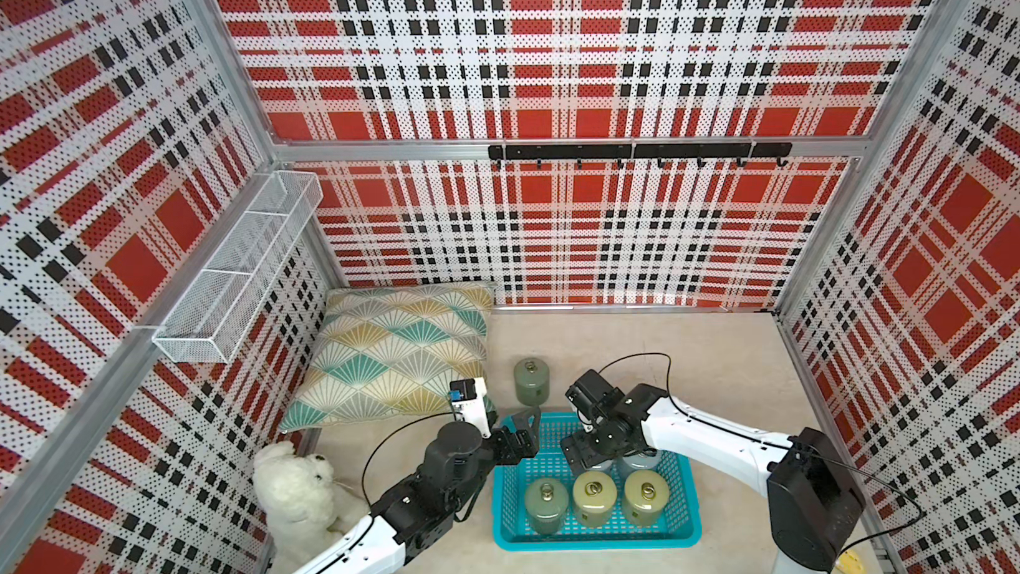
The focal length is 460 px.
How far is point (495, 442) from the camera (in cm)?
68.0
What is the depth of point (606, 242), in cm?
114.1
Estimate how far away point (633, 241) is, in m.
1.142
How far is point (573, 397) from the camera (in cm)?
72.5
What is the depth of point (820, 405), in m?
1.104
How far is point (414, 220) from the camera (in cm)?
107.7
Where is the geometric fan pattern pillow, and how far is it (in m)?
(384, 354), 0.934 m
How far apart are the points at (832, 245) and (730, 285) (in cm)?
24.8
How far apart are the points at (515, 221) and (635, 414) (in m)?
0.645
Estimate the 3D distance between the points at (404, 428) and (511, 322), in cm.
62.5
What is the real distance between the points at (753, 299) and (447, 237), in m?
0.837
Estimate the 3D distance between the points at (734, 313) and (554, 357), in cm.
51.7
